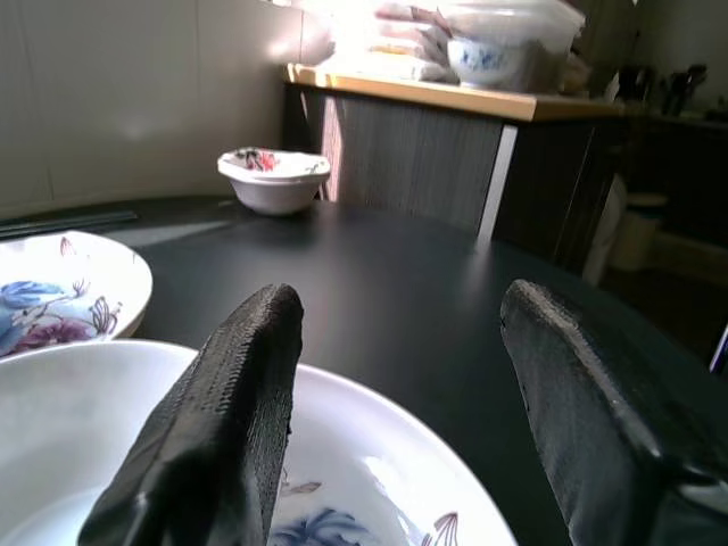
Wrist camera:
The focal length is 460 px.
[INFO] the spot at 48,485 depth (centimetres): 16.3
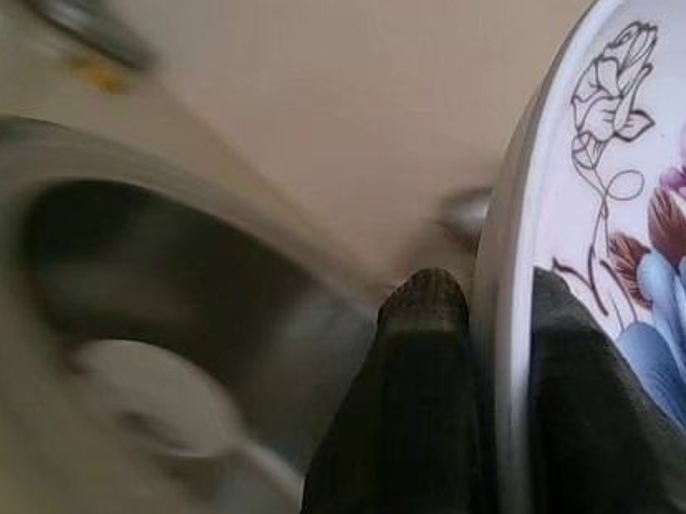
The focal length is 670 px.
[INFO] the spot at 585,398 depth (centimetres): 6.3
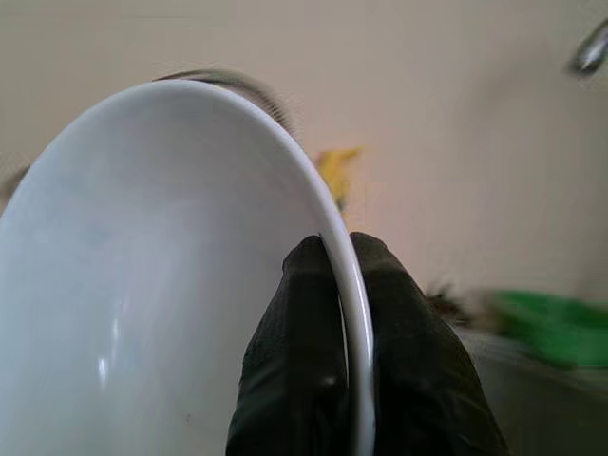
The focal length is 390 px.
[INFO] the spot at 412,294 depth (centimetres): 6.7
